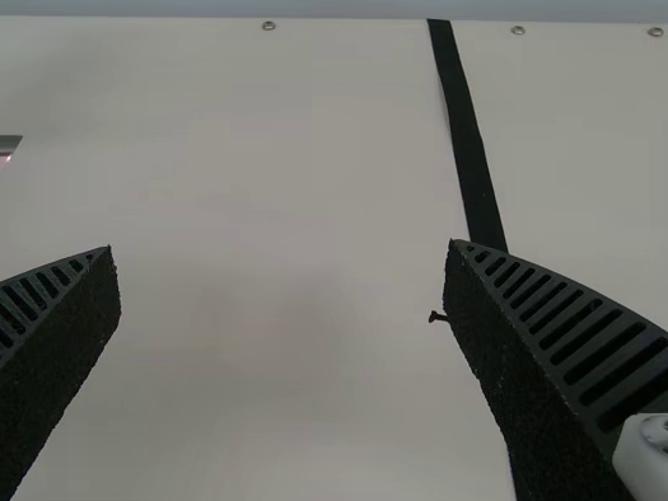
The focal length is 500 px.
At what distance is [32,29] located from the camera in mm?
499

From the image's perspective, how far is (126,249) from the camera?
1.083 feet

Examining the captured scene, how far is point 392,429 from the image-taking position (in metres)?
0.265

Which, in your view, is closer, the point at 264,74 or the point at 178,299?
the point at 178,299

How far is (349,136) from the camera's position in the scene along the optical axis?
1.350 feet

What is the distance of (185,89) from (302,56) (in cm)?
11.7

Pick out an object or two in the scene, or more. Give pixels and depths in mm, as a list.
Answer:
- black strip (465, 123): 427 mm

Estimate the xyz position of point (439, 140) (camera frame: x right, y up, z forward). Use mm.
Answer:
(86, 90, 414)

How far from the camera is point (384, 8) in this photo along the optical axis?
57.2 centimetres

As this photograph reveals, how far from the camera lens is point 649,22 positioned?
57.9 cm

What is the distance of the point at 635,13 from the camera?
0.572 metres

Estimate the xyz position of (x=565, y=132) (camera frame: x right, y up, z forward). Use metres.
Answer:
(0.193, 0.098, 0.427)

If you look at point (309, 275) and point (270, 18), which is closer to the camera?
point (309, 275)

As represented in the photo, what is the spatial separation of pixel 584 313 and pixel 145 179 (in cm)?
34.6

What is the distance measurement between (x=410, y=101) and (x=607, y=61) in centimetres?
21.5

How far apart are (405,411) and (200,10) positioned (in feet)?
1.669

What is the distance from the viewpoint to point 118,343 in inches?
11.31

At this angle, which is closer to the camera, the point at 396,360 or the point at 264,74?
the point at 396,360
